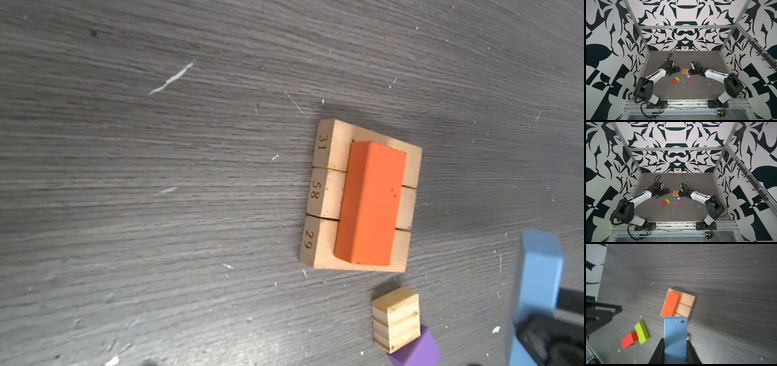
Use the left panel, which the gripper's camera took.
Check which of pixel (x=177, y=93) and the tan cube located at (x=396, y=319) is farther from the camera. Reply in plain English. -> Ranking pixel (x=177, y=93) and the tan cube located at (x=396, y=319) by depth, the farther comes out as the tan cube located at (x=396, y=319).
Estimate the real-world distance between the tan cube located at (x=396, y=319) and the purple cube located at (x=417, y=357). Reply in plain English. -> Measured in 3D, the distance from the tan cube located at (x=396, y=319) to the purple cube located at (x=417, y=357) is 1.4 inches.
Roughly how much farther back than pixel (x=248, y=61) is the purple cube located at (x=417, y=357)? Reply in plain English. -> Relative to pixel (x=248, y=61), the purple cube located at (x=417, y=357) is further back by 2.5 inches.
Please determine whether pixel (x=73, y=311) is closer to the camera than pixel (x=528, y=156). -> yep
